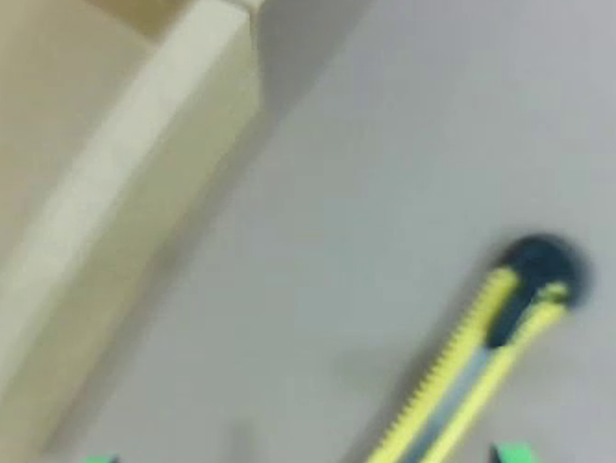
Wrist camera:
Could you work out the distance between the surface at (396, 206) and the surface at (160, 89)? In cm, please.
roughly 12.1 cm
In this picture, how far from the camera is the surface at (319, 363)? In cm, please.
It's roughly 26.9 cm from the lens.
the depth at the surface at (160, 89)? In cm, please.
The camera is 19.5 cm from the surface at (160, 89).
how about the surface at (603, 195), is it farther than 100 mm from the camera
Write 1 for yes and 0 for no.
1
